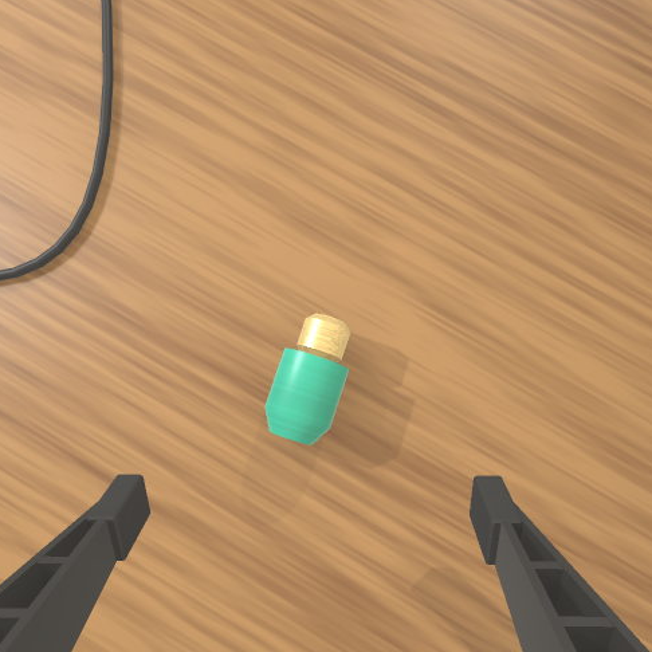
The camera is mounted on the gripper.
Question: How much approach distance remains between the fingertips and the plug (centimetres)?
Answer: 4.5 cm.

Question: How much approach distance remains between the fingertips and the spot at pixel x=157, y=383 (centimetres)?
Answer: 6.4 cm.

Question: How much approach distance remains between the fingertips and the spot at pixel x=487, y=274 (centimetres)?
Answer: 8.5 cm.

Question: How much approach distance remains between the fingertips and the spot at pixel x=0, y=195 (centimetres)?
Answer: 9.4 cm.

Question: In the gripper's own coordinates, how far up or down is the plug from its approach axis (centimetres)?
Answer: Up by 0.8 cm.

